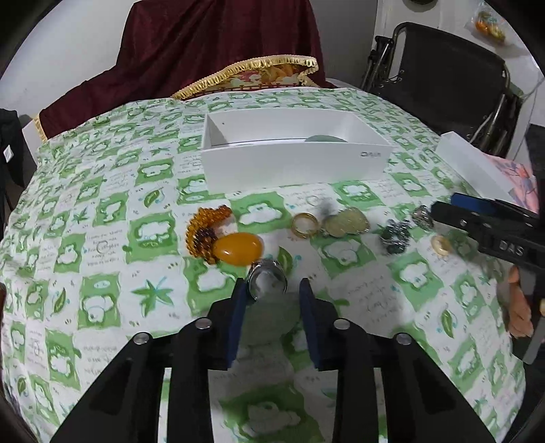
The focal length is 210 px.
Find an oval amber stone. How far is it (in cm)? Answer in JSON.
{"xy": [239, 248], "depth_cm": 13.5}
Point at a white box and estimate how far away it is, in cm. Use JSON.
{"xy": [256, 148], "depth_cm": 15.4}
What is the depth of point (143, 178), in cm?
18.8
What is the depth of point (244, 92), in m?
0.38
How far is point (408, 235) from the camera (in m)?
0.15
